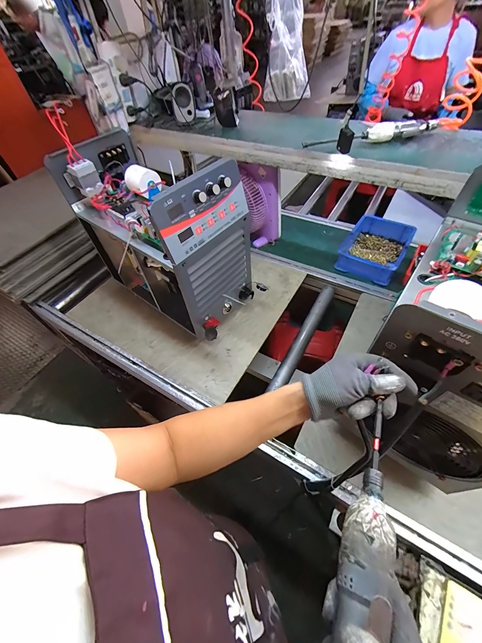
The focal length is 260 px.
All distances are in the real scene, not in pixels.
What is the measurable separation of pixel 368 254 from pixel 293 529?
112.5 centimetres

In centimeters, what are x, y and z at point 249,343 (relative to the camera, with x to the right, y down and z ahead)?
(2.8, 7.0, 83.7)

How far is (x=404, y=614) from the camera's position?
0.670 feet

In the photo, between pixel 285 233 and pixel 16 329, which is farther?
pixel 16 329

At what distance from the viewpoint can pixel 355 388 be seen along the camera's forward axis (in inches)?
12.16

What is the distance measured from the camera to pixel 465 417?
0.365 metres

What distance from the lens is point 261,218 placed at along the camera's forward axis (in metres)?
1.077

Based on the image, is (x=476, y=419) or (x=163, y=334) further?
(x=163, y=334)

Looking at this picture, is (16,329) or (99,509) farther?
(16,329)

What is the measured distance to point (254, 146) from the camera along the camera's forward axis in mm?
814

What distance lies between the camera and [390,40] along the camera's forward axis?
1292 mm

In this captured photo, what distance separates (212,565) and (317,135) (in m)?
1.110

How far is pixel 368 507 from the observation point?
236 millimetres

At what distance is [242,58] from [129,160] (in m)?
1.124

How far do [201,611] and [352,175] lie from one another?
90.1 centimetres

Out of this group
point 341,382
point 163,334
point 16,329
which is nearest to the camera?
point 341,382

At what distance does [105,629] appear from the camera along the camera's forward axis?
0.145 meters

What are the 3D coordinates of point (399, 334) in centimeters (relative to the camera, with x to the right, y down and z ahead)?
(20.8, 1.8, 34.6)

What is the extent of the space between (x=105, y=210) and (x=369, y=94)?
1.643 metres

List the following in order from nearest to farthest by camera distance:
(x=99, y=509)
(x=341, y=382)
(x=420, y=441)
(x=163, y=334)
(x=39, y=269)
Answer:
(x=99, y=509)
(x=341, y=382)
(x=420, y=441)
(x=163, y=334)
(x=39, y=269)

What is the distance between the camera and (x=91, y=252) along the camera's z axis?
1101 mm

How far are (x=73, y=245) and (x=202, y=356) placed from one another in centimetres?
71.9

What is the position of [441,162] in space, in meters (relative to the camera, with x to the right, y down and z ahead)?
(0.508, -0.402, 0.665)
